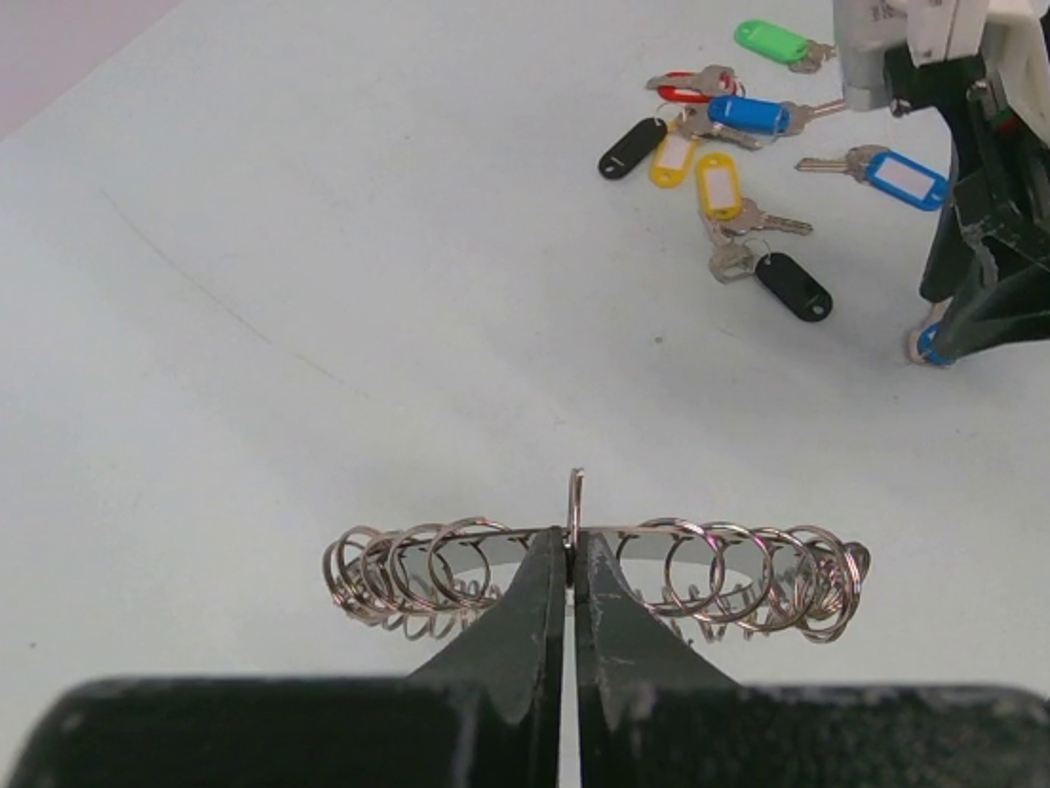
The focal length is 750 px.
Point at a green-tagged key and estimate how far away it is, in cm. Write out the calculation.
Position in the image: (777, 44)
Edge pixels: (737, 30), (823, 62)
Size in the image = √((823 - 737)² + (62 - 30)²) = 92 px
Real size ≈ 5.8 cm
Depth = focal length × real size / size in the image = 750 × 5.8 / 92 = 47.3 cm
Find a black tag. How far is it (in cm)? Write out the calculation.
Position in the image: (645, 136)
Edge pixels: (605, 177), (661, 120)
Size in the image = √((661 - 605)² + (177 - 120)²) = 80 px
Real size ≈ 5.0 cm
Depth = focal length × real size / size in the image = 750 × 5.0 / 80 = 46.9 cm
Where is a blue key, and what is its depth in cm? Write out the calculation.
Position in the image: (744, 113)
Edge pixels: (707, 109), (788, 120)
Size in the image = √((788 - 707)² + (120 - 109)²) = 82 px
Real size ≈ 4.8 cm
Depth = focal length × real size / size in the image = 750 × 4.8 / 82 = 43.9 cm
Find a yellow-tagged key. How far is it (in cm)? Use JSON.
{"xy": [718, 179], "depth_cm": 42.7}
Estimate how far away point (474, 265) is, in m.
0.43
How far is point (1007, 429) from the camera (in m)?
0.36
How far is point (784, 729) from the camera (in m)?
0.03
